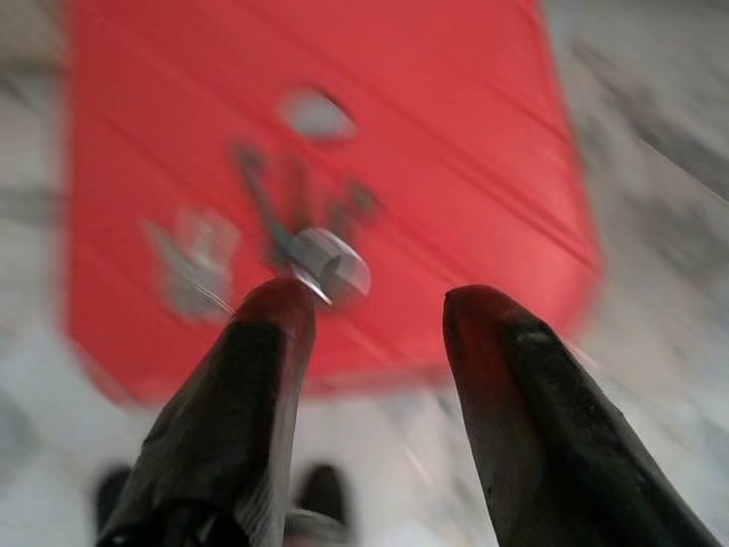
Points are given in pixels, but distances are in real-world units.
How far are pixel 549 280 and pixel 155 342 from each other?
17.8 centimetres

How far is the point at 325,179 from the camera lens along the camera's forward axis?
0.215 m

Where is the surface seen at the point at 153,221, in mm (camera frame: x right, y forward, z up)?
(-94, 206, 21)

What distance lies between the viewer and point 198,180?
0.209 m

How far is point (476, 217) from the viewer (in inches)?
8.41

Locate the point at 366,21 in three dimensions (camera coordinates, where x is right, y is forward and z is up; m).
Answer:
(0.002, 0.240, 0.130)

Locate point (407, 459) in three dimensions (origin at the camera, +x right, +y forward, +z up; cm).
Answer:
(6.0, 61.0, -25.4)

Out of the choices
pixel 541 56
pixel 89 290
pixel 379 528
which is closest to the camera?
pixel 89 290

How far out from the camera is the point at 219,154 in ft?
0.699

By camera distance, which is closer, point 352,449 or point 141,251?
point 141,251

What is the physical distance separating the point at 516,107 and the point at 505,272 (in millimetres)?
86

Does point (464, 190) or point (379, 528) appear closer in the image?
point (464, 190)

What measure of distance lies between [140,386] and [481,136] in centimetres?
19.5

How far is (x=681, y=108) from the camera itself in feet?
2.678

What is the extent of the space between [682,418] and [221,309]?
0.707 m

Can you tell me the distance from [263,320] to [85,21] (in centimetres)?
25.1

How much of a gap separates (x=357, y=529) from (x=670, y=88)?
0.901 meters

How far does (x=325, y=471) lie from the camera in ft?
1.966

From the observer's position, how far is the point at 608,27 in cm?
83.8

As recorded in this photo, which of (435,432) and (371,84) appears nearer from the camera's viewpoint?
(371,84)

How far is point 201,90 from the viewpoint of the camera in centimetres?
22.3

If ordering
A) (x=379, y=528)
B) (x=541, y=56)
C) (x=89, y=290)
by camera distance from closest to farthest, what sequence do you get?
(x=89, y=290)
(x=541, y=56)
(x=379, y=528)

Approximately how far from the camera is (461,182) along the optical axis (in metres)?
0.217
